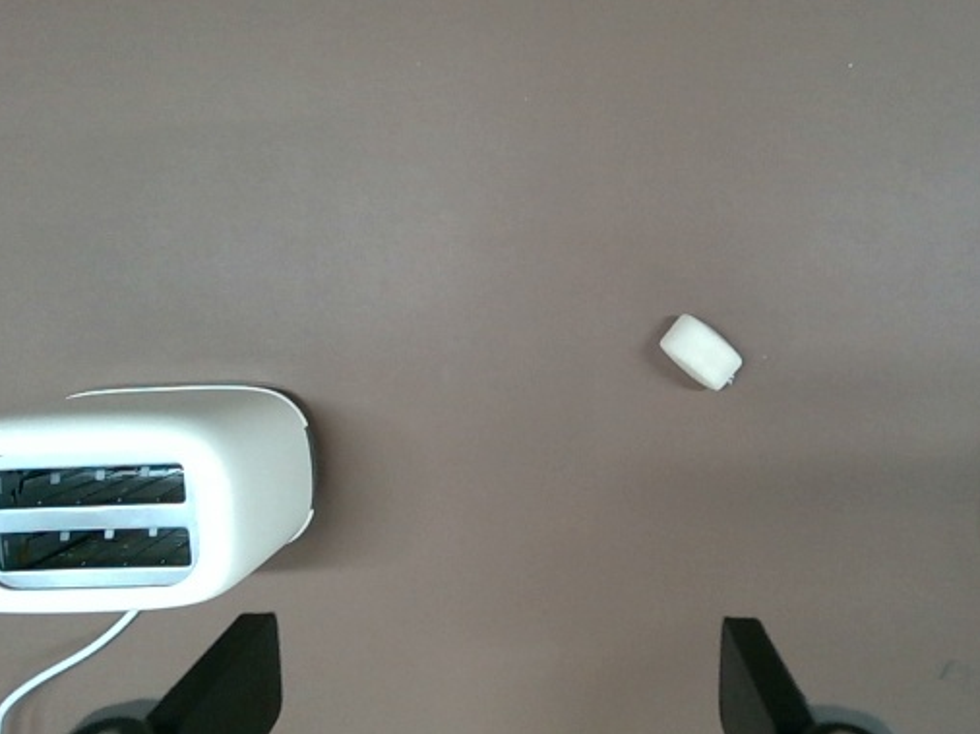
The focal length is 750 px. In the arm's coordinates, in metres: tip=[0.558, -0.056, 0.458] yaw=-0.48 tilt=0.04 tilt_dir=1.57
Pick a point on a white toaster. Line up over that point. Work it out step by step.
White toaster: pixel (103, 510)
Where the gripper would land: (545, 424)
Error right in the picture: about -0.278 m
Error up in the picture: about -0.031 m
Picture right, in the arm's axes = (cos(yaw), sin(yaw)) = (cos(-0.48), sin(-0.48)) = (0.887, -0.462)
Picture up, in the arm's axes = (-sin(yaw), cos(yaw)) = (0.462, 0.887)
Move = error right * picture right + error up * picture up = -0.278 * (0.887, -0.462) + (-0.031) * (0.462, 0.887) = (-0.261, 0.101) m
New position = tip + move = (0.558, -0.056) + (-0.261, 0.101) = (0.297, 0.045) m
Distance to move = sqrt((-0.261)^2 + 0.101^2) = 0.280 m
Lined up before the move (within 0.02 m)? 0.280 >= 0.02, so no
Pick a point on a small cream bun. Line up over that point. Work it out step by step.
Small cream bun: pixel (704, 349)
Where the gripper would land: (545, 424)
Error right in the picture: about 0.124 m
Error up in the picture: about 0.060 m
Picture right, in the arm's axes = (cos(yaw), sin(yaw)) = (cos(-0.48), sin(-0.48)) = (0.887, -0.462)
Picture up, in the arm's axes = (-sin(yaw), cos(yaw)) = (0.462, 0.887)
Move = error right * picture right + error up * picture up = 0.124 * (0.887, -0.462) + 0.060 * (0.462, 0.887) = (0.138, -0.004) m
New position = tip + move = (0.558, -0.056) + (0.138, -0.004) = (0.696, -0.060) m
Distance to move = sqrt(0.138^2 + (-0.004)^2) = 0.138 m
Lined up before the move (within 0.02 m)? 0.138 >= 0.02, so no
